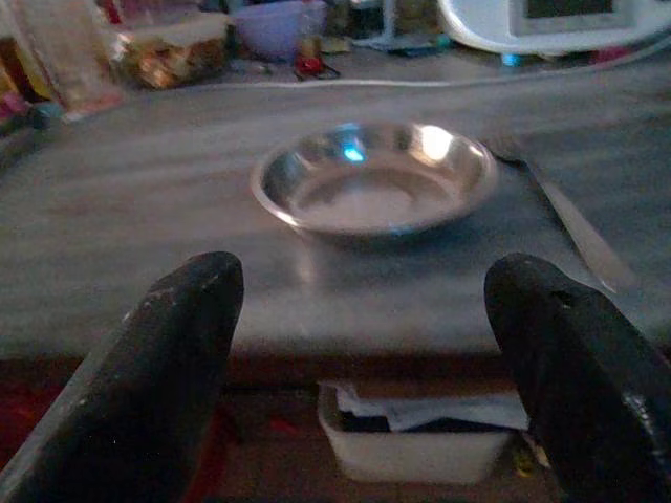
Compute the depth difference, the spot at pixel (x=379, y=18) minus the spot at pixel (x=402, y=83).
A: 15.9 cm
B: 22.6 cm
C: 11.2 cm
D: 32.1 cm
A
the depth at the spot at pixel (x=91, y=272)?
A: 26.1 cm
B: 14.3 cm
A
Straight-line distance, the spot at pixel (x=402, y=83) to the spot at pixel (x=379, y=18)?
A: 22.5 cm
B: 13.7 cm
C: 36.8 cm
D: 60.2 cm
A
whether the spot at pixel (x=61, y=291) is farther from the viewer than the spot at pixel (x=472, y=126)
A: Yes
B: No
B
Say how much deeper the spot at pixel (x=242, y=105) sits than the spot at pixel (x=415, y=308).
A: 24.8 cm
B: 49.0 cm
A
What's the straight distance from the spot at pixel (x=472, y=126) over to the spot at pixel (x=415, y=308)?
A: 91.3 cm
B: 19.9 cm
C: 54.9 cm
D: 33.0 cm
B
